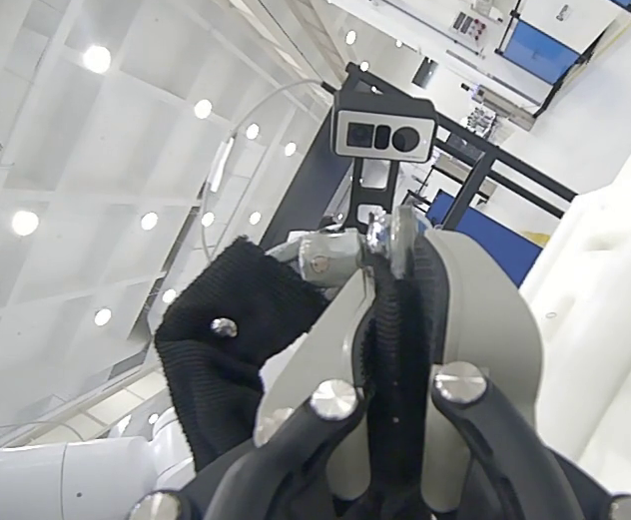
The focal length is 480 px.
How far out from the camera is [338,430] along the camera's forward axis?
8.2 cm

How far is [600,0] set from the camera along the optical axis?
3080 mm

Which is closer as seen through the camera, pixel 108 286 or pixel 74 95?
pixel 74 95

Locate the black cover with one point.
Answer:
(232, 350)

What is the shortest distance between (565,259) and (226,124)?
5630 millimetres

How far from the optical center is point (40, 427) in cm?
507.8

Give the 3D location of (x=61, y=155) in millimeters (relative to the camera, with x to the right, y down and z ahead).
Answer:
(-2039, -860, 4342)

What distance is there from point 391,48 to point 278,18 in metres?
1.25

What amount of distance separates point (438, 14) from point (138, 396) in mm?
4844

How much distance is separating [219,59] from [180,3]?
2.656 feet

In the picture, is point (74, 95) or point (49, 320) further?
point (49, 320)

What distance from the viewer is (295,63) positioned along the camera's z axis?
5.41 meters

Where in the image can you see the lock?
(389, 232)

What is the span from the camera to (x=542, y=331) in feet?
1.32

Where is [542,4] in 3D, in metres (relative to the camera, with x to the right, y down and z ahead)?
(1.732, -2.016, 3.419)

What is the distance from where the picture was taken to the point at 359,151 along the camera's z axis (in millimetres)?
303

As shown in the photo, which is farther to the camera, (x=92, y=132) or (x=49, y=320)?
(x=49, y=320)

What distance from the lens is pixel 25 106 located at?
12.826 ft

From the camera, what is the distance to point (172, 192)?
18.188 ft
